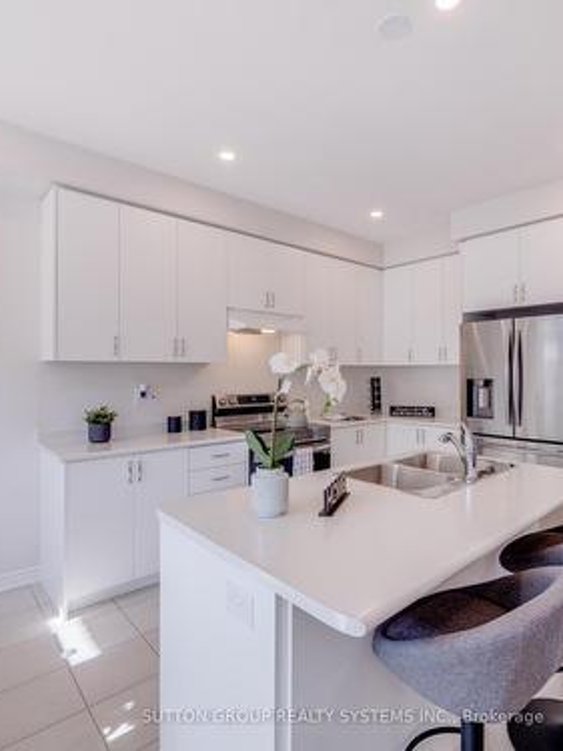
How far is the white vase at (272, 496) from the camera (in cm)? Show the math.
Opposite edges: (268, 467), (268, 518)
Physical span ≈ 17.0 cm
Apparent span = 518 − 467 = 51 px
Focal length ≈ 440 px
Depth = focal length × physical span ÷ apparent span = 440 × 17.0 ÷ 51 = 146.7 cm
